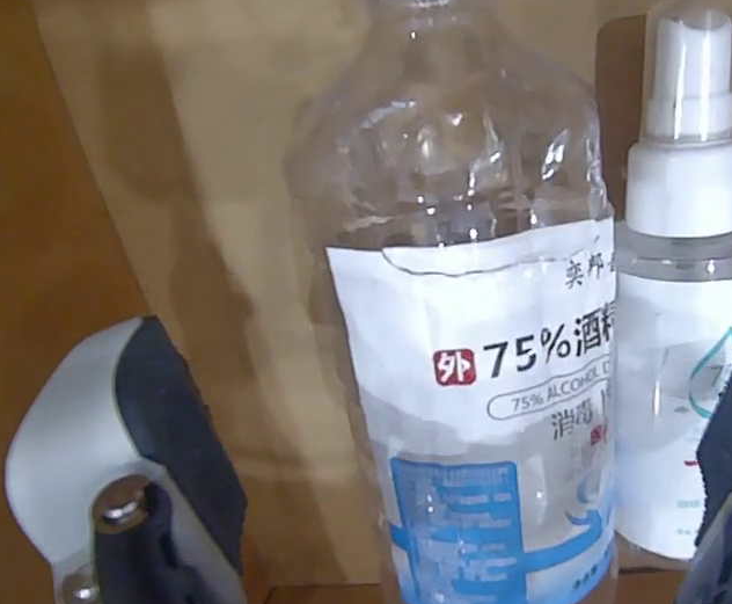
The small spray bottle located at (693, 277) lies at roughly 11 centimetres from the camera.
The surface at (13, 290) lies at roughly 15 centimetres from the camera.
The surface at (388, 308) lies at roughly 10 centimetres from the camera.
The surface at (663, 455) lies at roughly 12 centimetres from the camera.
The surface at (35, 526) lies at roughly 9 centimetres from the camera.
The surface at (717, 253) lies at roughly 11 centimetres from the camera.
